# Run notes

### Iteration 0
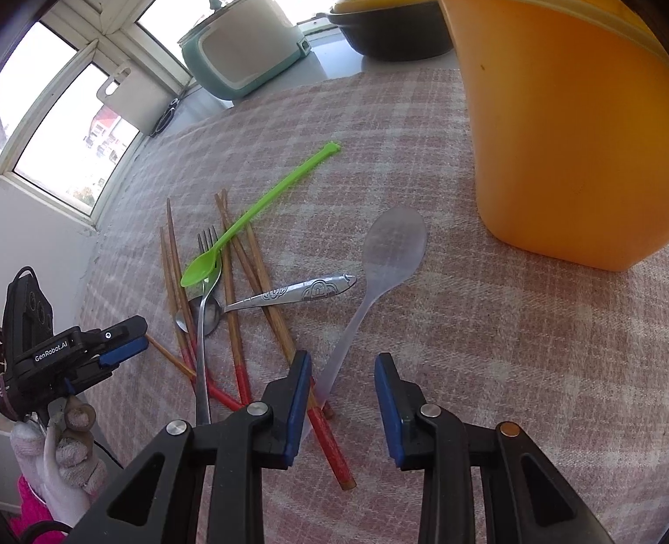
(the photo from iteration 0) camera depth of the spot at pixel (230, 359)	7.0 inches.
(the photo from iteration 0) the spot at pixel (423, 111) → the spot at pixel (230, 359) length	9.7 inches.

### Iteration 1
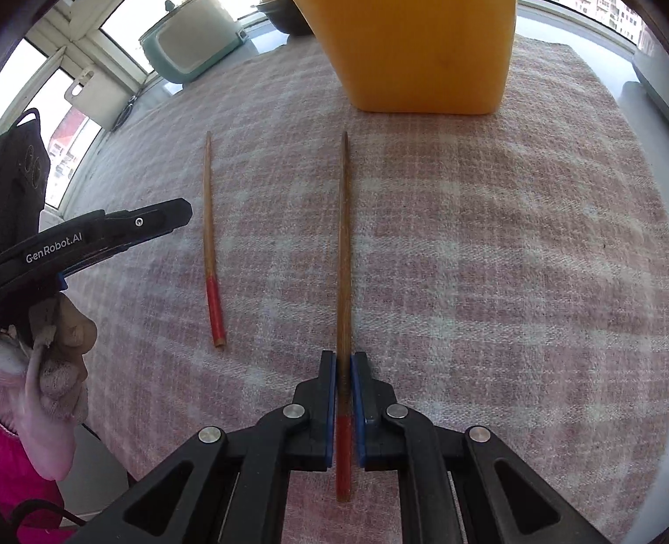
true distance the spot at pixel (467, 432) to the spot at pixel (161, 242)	10.0 inches.
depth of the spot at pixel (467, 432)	2.4 inches.

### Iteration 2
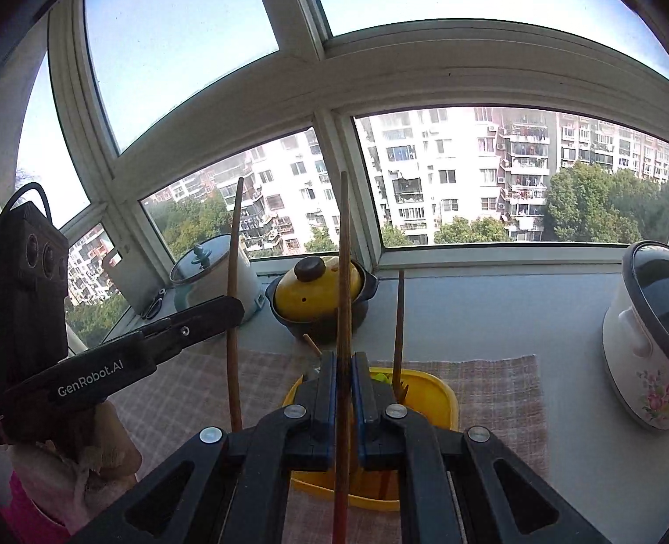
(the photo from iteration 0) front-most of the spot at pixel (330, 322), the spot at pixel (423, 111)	The spot at pixel (330, 322).
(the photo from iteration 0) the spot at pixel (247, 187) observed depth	9.2 inches.
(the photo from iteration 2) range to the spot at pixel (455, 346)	14.4 inches.
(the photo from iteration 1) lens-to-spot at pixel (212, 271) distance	6.7 inches.
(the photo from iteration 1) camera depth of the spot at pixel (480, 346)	4.3 inches.
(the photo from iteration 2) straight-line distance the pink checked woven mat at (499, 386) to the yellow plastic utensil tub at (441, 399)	6.8 inches.
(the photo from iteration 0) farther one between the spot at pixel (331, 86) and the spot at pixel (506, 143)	The spot at pixel (331, 86).
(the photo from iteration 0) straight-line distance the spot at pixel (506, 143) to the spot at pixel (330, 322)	5.1 inches.
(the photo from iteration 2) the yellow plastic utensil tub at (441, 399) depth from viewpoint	7.4 inches.
